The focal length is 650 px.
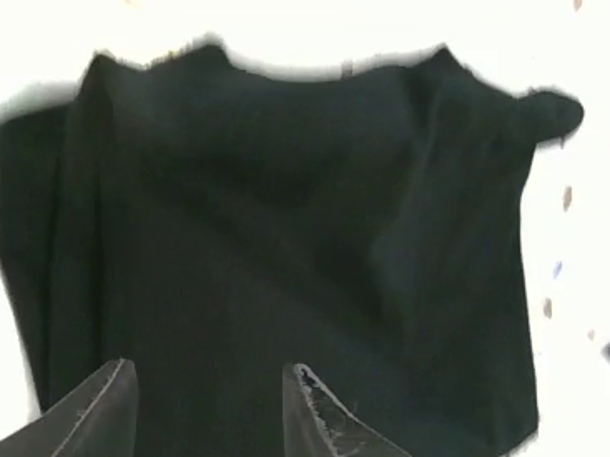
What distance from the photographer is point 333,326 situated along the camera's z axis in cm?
30.3

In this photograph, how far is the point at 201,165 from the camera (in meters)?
0.248

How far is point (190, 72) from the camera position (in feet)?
0.817

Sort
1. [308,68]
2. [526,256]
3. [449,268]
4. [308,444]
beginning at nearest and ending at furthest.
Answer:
[308,444] < [308,68] < [449,268] < [526,256]

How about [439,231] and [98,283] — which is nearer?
[98,283]

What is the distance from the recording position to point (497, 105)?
366 mm

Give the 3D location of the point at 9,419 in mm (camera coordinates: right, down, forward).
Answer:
(-108, 70, 224)

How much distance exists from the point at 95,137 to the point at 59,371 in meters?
0.084

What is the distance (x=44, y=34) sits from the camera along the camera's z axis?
0.218 metres

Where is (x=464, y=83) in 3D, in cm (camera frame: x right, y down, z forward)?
(7.9, -7.2, 33.9)

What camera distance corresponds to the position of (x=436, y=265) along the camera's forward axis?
0.350 metres

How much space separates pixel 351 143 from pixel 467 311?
135 mm

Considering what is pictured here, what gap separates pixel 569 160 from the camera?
417 mm

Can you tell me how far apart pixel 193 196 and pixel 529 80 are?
0.226 metres

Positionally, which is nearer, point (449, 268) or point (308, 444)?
point (308, 444)

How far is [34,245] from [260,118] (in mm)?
100

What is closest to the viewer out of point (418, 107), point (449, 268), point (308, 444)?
point (308, 444)

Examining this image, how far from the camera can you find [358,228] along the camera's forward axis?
300mm

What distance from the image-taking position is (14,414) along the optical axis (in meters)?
0.225

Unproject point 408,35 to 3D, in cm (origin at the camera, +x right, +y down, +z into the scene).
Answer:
(4.9, -9.2, 32.2)

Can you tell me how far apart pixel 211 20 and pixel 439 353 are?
0.209m

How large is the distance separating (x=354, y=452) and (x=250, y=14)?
0.703 feet

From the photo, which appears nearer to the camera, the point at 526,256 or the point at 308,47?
the point at 308,47
